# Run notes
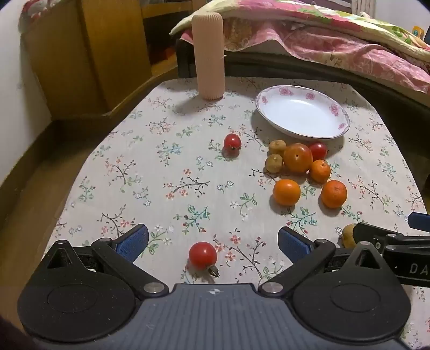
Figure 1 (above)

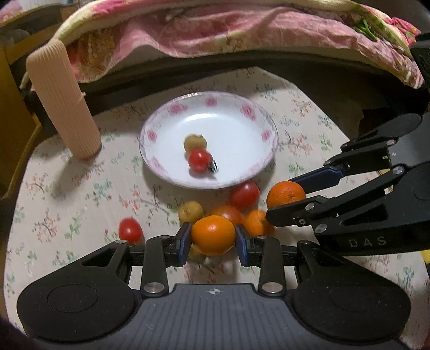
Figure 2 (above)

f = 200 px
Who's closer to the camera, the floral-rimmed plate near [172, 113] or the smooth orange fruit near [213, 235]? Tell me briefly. Going with the smooth orange fruit.
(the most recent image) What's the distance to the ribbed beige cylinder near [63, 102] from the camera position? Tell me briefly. Approximately 0.186 metres.
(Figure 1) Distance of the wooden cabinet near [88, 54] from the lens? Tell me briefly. I'd estimate 0.477 metres.
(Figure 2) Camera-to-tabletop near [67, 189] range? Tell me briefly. 0.238 metres.
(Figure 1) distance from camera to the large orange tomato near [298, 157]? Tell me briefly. 0.242 metres from the camera.
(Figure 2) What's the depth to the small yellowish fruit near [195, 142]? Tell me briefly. About 0.245 metres.
